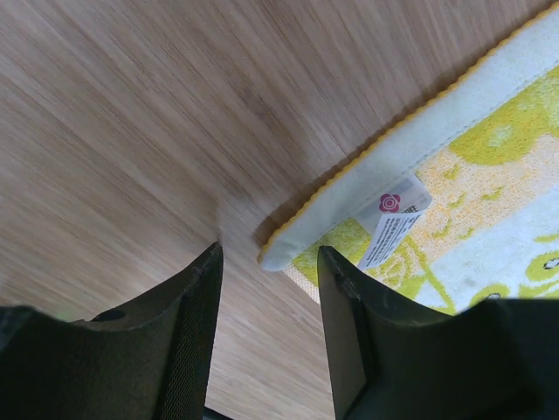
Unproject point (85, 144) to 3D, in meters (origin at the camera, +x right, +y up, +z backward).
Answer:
(-0.068, 0.023, -0.118)

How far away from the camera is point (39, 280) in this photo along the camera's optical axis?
0.147 metres

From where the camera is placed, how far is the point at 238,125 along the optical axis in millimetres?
121

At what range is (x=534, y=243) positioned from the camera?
17.5cm

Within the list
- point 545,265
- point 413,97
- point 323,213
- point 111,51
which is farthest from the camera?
point 545,265

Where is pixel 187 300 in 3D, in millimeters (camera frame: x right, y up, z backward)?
(-24, -23, -87)

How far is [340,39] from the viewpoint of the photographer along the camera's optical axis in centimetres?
11.0

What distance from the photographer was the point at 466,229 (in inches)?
6.46

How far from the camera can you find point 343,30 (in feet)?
0.355

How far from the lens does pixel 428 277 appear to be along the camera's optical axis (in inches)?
7.07

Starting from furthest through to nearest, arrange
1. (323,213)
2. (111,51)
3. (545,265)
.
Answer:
(545,265), (323,213), (111,51)

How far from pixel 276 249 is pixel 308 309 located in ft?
0.162

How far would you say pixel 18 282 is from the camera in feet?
0.480

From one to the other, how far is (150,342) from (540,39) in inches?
5.90

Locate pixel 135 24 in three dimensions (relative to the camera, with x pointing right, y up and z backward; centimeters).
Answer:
(-4.3, 5.5, -10.0)

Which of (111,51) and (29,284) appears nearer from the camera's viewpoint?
(111,51)

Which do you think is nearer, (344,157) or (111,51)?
(111,51)

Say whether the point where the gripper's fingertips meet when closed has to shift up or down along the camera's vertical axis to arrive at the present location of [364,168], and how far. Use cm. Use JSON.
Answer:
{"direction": "up", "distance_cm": 3.5}

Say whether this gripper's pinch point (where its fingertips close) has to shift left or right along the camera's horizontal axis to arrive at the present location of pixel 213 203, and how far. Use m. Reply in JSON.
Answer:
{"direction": "left", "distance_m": 0.023}

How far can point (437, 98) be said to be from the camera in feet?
0.408

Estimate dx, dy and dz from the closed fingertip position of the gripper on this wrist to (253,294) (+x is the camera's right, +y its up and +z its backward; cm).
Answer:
(-1.0, -2.2, -2.0)

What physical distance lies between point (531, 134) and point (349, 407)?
128mm

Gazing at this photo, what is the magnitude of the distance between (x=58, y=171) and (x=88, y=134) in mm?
19

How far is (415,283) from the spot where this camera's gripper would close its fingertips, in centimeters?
8.3

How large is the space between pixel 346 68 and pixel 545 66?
0.241ft

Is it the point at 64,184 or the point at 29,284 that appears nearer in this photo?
the point at 64,184

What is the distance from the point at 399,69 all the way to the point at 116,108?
0.316ft
